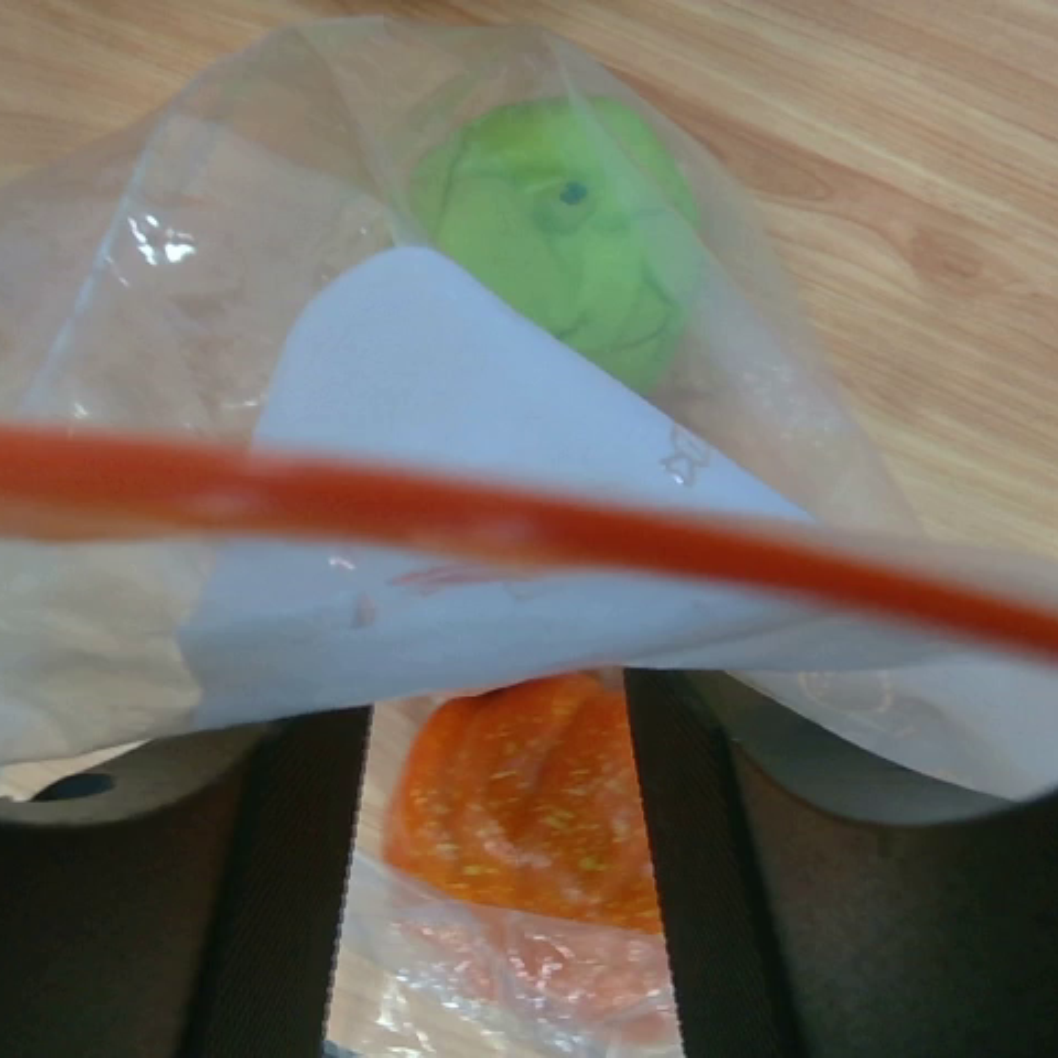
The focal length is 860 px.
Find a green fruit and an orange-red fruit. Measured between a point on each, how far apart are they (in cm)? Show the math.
Green fruit: pixel (560, 221), depth ≈ 20.3 cm
Orange-red fruit: pixel (516, 805), depth ≈ 18.7 cm
Difference in the image plane ≈ 13.4 cm
Depth difference = 20.3 - 18.7 = 1.6 cm
Straight-line distance = sqrt(difference in the image plane^2 + depth difference^2) = sqrt(13.4^2 + 1.6^2) = 13.5 cm
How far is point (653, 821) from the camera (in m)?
0.123
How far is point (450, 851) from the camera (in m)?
0.192
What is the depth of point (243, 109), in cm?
22.0
